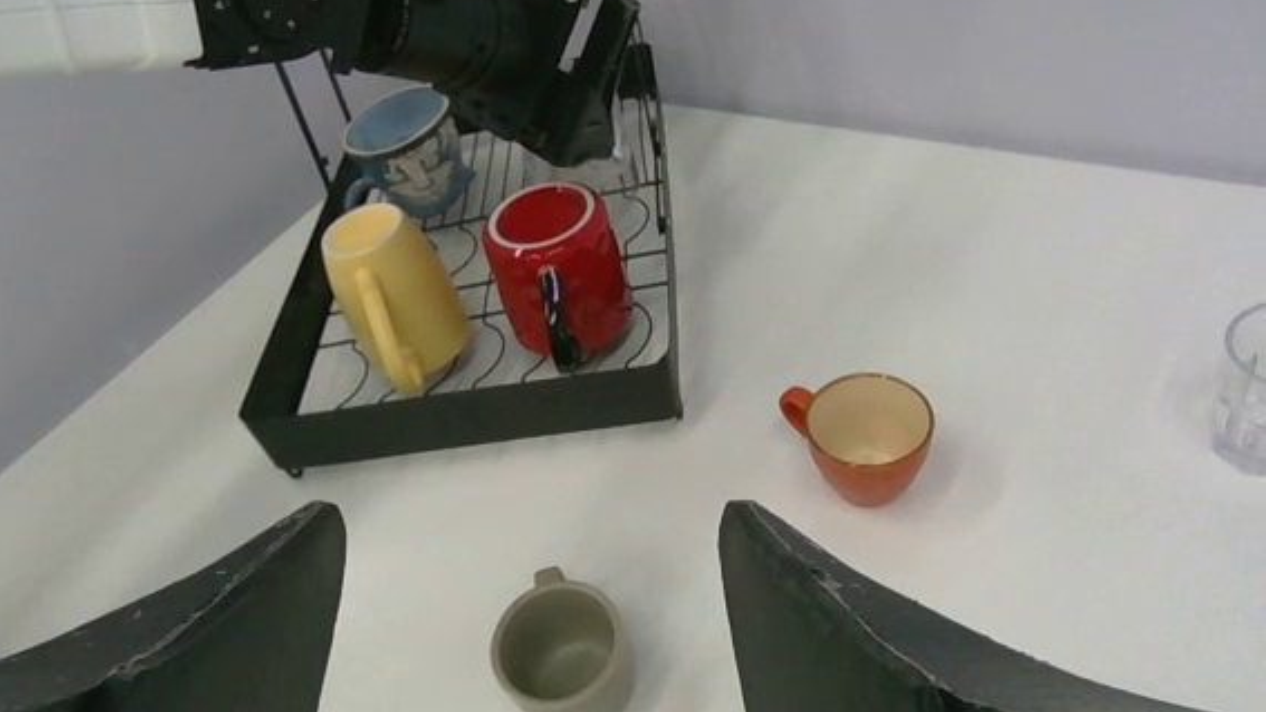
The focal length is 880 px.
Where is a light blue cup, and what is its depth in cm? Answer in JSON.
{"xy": [405, 146], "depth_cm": 68.0}
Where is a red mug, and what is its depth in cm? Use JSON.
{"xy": [554, 253], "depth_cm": 53.5}
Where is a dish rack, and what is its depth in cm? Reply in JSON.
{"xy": [514, 402], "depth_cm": 53.7}
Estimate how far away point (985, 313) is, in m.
0.552
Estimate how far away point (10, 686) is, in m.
0.072
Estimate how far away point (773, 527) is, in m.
0.127
